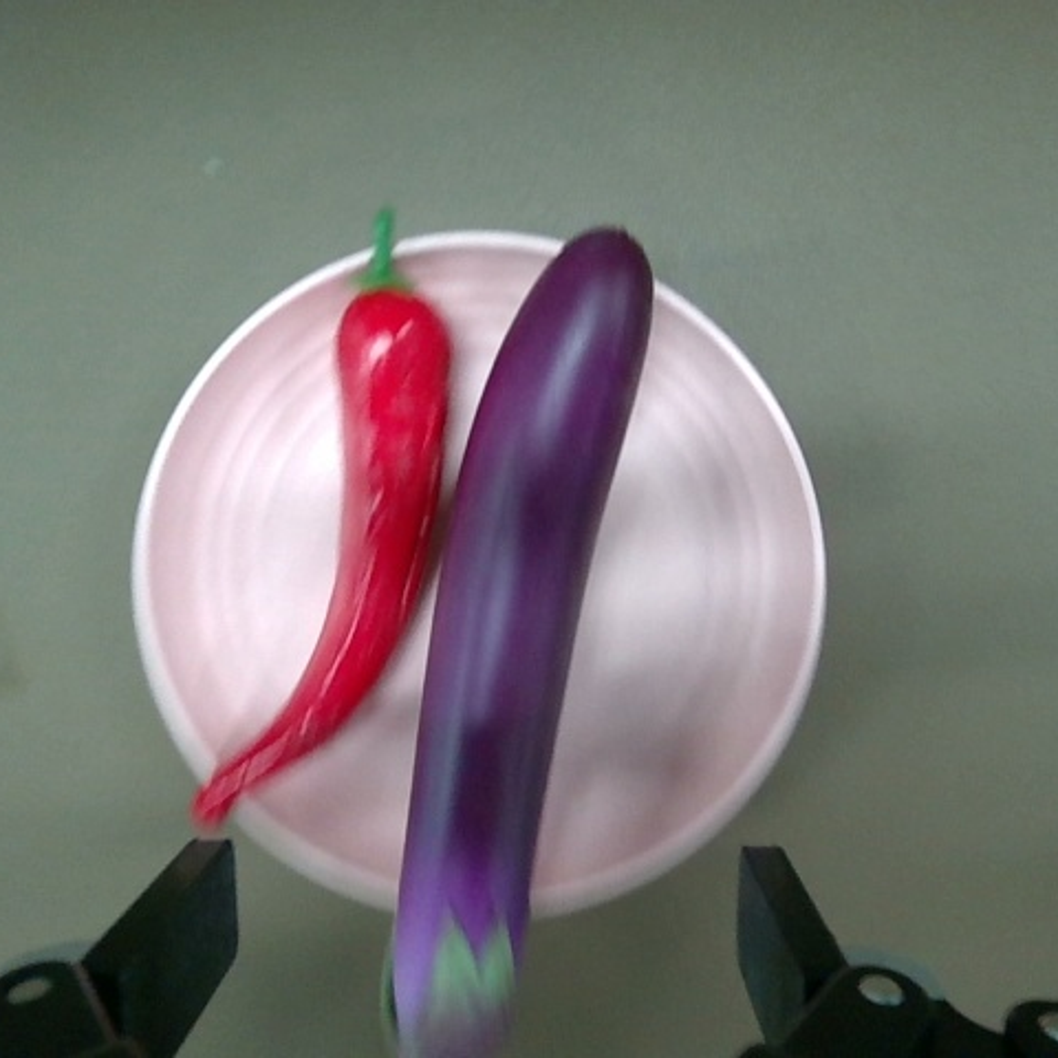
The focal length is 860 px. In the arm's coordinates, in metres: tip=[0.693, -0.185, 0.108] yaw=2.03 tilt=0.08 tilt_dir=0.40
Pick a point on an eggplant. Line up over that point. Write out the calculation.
Eggplant: pixel (560, 391)
Going straight down, the gripper lands at: (499, 793)
Offset right in the picture: about 0.016 m
Offset up in the picture: about 0.089 m
Picture right, in the arm's axes = (cos(yaw), sin(yaw)) = (cos(2.03), sin(2.03)) = (-0.443, 0.896)
Picture up, in the arm's axes = (-sin(yaw), cos(yaw)) = (-0.896, -0.443)
Move = offset right * picture right + offset up * picture up = 0.016 * (-0.443, 0.896) + 0.089 * (-0.896, -0.443) = (-0.087, -0.025) m
Goal = tip + move = (0.693, -0.185) + (-0.087, -0.025) = (0.606, -0.210) m
Distance to move = sqrt((-0.087)^2 + (-0.025)^2) = 0.091 m
Lined up before moving (within 0.02 m)? 0.091 >= 0.02, so no
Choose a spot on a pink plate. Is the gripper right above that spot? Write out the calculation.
Pink plate: pixel (706, 589)
Going straight down, the gripper lands at: (499, 793)
Offset right in the picture: about 0.060 m
Offset up in the picture: about 0.029 m
Picture right, in the arm's axes = (cos(yaw), sin(yaw)) = (cos(2.03), sin(2.03)) = (-0.443, 0.896)
Picture up, in the arm's axes = (-sin(yaw), cos(yaw)) = (-0.896, -0.443)
Move = offset right * picture right + offset up * picture up = 0.060 * (-0.443, 0.896) + 0.029 * (-0.896, -0.443) = (-0.053, 0.041) m
Goal = tip + move = (0.693, -0.185) + (-0.053, 0.041) = (0.640, -0.144) m
Distance to move = sqrt((-0.053)^2 + 0.041^2) = 0.067 m
Lined up (within 0.02 m)? 0.067 >= 0.02, so no
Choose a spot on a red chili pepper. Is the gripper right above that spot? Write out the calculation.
Red chili pepper: pixel (393, 342)
Going straight down, the gripper lands at: (499, 793)
Offset right in the picture: about -0.028 m
Offset up in the picture: about 0.103 m
Picture right, in the arm's axes = (cos(yaw), sin(yaw)) = (cos(2.03), sin(2.03)) = (-0.443, 0.896)
Picture up, in the arm's axes = (-sin(yaw), cos(yaw)) = (-0.896, -0.443)
Move = offset right * picture right + offset up * picture up = -0.028 * (-0.443, 0.896) + 0.103 * (-0.896, -0.443) = (-0.080, -0.071) m
Goal = tip + move = (0.693, -0.185) + (-0.080, -0.071) = (0.613, -0.256) m
Distance to move = sqrt((-0.080)^2 + (-0.071)^2) = 0.107 m
Lined up (within 0.02 m)? 0.107 >= 0.02, so no
